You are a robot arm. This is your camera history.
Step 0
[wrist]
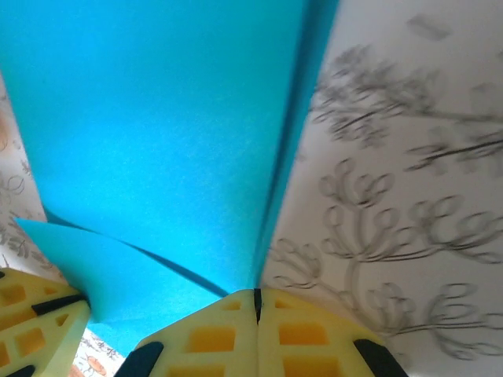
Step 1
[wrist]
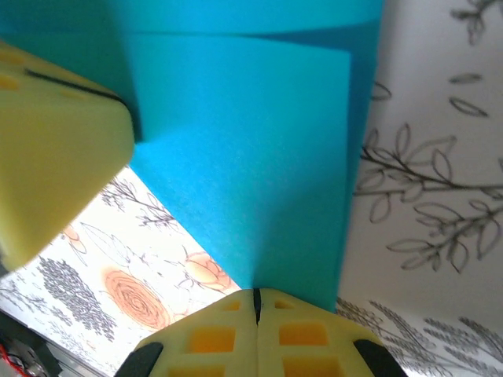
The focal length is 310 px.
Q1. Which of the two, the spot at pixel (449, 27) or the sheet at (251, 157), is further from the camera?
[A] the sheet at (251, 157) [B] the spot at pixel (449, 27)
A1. A

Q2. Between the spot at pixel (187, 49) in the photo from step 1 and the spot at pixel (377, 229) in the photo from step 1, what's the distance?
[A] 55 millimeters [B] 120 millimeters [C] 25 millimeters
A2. A

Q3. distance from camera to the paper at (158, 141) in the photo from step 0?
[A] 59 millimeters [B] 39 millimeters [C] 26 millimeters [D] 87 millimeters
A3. D

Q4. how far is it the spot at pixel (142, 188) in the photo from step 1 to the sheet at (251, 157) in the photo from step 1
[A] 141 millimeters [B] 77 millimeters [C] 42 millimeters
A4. C

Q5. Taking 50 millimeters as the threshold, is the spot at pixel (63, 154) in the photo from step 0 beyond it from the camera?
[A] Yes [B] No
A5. A

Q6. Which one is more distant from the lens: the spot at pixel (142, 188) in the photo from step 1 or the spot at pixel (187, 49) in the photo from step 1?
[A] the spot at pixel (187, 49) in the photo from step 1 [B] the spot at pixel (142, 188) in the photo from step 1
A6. B

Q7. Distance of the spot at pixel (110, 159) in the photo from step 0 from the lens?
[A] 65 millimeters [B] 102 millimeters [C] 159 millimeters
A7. B

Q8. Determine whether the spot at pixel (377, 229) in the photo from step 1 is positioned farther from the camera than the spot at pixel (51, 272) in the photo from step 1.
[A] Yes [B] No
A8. B

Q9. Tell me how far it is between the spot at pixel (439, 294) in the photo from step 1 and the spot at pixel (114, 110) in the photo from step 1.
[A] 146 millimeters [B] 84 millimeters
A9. B

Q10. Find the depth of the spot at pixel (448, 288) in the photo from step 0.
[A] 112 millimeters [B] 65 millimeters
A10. B

